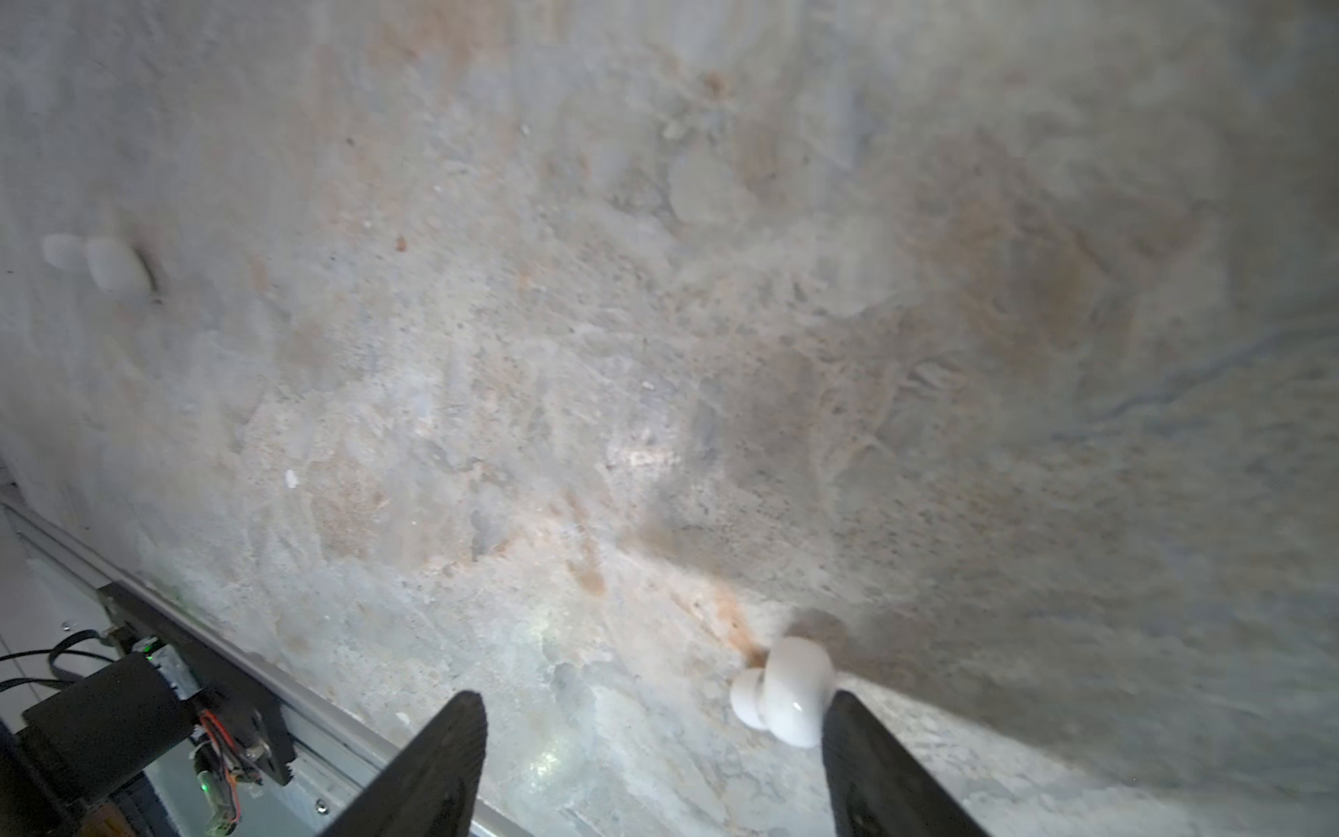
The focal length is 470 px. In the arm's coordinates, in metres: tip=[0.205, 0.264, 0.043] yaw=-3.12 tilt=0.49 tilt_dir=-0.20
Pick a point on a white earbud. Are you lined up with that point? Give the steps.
White earbud: pixel (789, 688)
Spot straight below the gripper: (694, 623)
Error right in the image ≈ 0.025 m
Error up in the image ≈ -0.003 m
Image right, in the arm's axes = (cos(yaw), sin(yaw)) = (cos(-3.12), sin(-3.12)) = (-1.000, -0.022)
Image up, in the arm's axes = (-sin(yaw), cos(yaw)) = (0.022, -1.000)
Move = error right × image right + error up × image up = 0.025 × (-1.000, -0.022) + (-0.003) × (0.022, -1.000) = (-0.025, 0.002) m
Target = tip + move = (0.205, 0.264) + (-0.025, 0.002) = (0.180, 0.266) m
Length of the move = √((-0.025)² + 0.002²) = 0.025 m
Lined up (within 0.02 m)? 0.025 ≥ 0.02, so no
